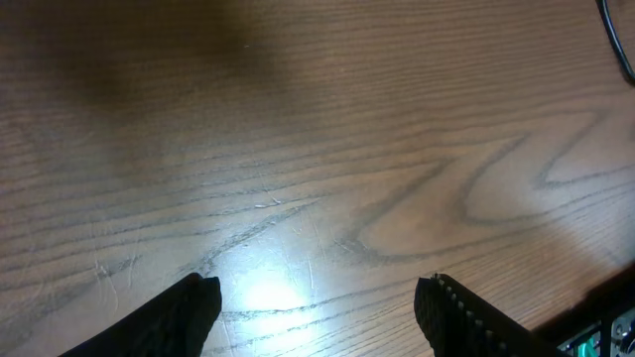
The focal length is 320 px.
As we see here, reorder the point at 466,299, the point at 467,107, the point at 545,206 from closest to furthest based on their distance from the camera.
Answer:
the point at 466,299, the point at 467,107, the point at 545,206

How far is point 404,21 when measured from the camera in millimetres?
210

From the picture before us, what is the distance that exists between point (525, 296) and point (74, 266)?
361 mm

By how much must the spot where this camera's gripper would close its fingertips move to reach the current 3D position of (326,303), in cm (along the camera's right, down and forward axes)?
(0.6, 5.3, 12.9)

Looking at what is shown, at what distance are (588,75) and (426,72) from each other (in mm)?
182

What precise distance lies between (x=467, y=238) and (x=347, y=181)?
12.4cm

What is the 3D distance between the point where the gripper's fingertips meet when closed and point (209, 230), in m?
0.111

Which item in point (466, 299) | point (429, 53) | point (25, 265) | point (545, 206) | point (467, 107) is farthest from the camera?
point (545, 206)

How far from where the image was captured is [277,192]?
198 millimetres

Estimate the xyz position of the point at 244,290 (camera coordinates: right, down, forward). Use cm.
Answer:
(-4.7, 6.9, 20.1)

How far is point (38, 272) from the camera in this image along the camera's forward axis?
159 mm

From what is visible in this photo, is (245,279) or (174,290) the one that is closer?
(174,290)

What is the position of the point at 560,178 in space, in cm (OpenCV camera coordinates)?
(22.3, -0.1, 29.6)

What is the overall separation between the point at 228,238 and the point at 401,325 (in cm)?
15.7

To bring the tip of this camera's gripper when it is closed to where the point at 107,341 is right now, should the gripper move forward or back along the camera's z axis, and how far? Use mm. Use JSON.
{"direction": "back", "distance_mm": 37}

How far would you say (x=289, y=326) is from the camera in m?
0.217

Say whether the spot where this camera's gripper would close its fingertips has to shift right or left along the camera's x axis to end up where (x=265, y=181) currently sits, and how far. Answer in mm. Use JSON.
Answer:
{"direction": "left", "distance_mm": 32}

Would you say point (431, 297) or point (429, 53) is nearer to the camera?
point (431, 297)

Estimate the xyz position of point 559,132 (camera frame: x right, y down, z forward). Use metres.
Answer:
(0.213, -0.042, 0.285)

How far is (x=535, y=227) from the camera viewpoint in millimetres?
295

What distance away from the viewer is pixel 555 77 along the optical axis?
272 millimetres

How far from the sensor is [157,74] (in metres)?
0.163

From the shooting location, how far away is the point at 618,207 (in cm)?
34.2

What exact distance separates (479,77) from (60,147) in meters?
0.268

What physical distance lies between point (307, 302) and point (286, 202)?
73 mm

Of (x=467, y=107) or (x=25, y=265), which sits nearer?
(x=25, y=265)

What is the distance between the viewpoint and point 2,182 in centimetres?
14.8
